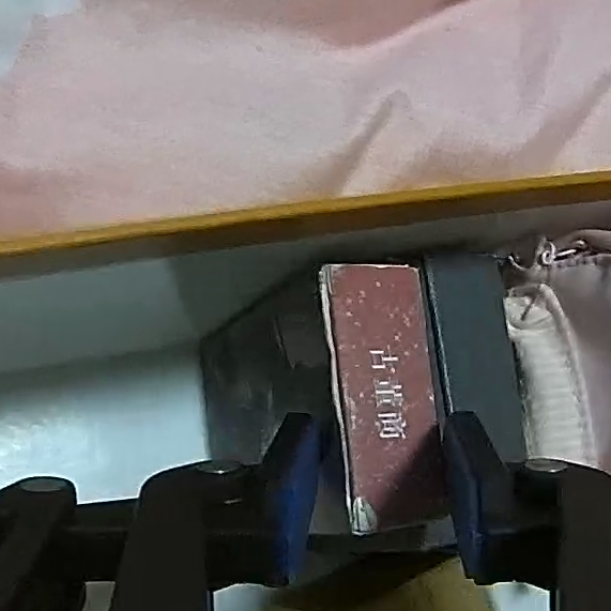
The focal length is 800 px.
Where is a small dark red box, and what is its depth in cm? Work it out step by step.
Pixel: (383, 385)
Opposite edges: (372, 264), (404, 524)
Span in the image = sqrt((404 - 372)^2 + (524 - 264)^2) = 262 px
Real span: about 5.3 cm
Distance = focal length * real span / span in the image = 800 * 5.3 / 262 = 16.2 cm
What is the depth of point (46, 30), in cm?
22.4
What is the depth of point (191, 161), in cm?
24.3
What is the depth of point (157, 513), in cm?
8.7
